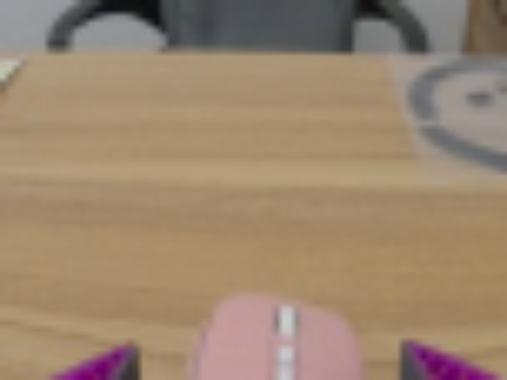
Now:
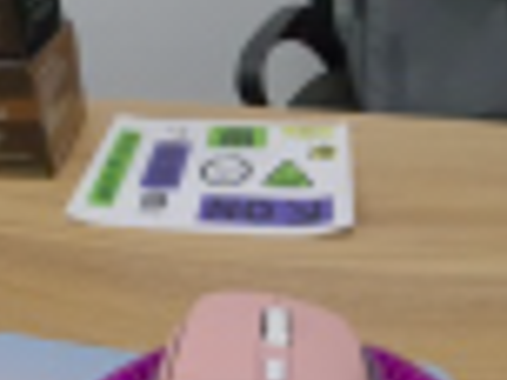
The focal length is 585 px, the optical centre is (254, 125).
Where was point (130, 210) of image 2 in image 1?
out of view
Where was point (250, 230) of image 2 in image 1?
out of view
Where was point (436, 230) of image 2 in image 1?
[41, 140]
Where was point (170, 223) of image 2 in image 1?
out of view
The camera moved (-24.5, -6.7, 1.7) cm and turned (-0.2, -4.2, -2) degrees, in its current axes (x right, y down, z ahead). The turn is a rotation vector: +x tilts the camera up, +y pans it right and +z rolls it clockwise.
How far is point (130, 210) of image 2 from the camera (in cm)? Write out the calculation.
Match in image 1: out of view, so can't triangulate
Depth ≈ 40.6 cm
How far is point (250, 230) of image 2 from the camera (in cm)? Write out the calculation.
Match in image 1: out of view, so can't triangulate
Depth ≈ 38.6 cm
